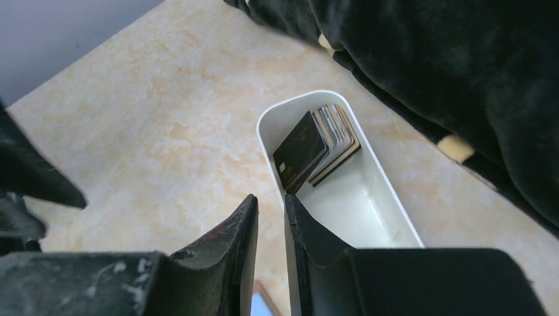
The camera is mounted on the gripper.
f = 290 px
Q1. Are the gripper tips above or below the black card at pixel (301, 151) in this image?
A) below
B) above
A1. A) below

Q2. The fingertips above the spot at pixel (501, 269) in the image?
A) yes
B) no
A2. A) yes

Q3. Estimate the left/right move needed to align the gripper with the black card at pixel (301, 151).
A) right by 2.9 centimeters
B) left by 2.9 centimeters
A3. A) right by 2.9 centimeters

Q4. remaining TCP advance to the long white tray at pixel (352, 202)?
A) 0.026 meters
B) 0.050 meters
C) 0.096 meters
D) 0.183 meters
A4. C) 0.096 meters

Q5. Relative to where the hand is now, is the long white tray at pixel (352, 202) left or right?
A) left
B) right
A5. B) right

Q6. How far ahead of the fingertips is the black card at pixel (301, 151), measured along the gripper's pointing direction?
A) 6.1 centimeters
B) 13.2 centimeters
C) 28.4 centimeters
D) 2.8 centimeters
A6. B) 13.2 centimeters

